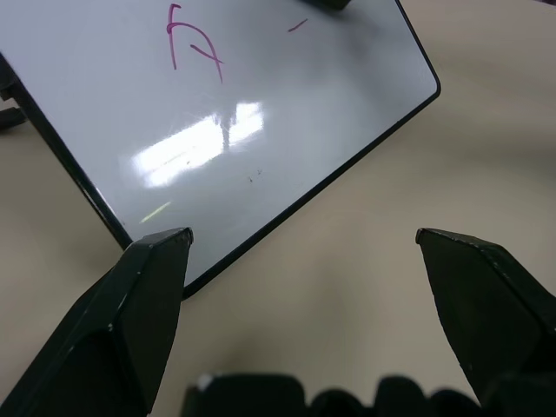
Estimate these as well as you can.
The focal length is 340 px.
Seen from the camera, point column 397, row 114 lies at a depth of 10.2 inches.
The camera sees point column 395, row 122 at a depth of 10.1 inches.
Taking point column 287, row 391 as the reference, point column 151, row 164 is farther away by 4.2 inches.
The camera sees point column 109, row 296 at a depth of 2.4 inches.
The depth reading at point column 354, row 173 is 9.1 inches.
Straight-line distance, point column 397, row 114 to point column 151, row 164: 7.4 inches.
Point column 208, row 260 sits 6.4 inches from the camera.
